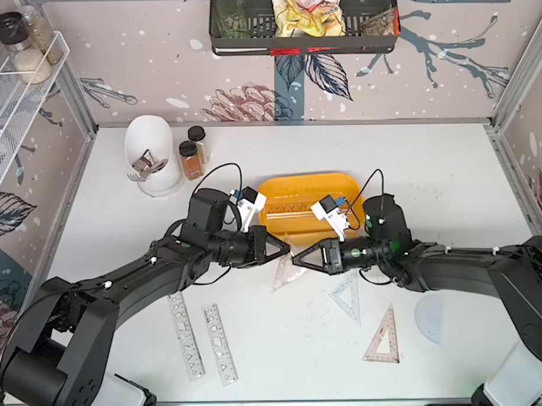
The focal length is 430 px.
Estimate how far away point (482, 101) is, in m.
1.24
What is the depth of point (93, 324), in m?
0.45
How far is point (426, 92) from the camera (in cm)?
122.2
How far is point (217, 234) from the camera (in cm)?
75.6
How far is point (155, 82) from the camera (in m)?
1.18
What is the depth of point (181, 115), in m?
1.26
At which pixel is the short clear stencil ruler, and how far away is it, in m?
(224, 360), 0.824 m
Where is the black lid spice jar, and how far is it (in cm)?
(12, 27), 78.5 cm
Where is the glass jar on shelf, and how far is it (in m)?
(42, 35), 0.862 m
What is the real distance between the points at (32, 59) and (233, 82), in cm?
50.0
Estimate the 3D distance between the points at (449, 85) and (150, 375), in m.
1.04
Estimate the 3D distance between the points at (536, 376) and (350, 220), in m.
0.37
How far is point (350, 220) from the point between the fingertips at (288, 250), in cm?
13.4
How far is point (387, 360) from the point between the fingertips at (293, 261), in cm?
26.1
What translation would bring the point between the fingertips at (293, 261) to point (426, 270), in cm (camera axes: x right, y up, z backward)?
19.6, 2.8, 17.6
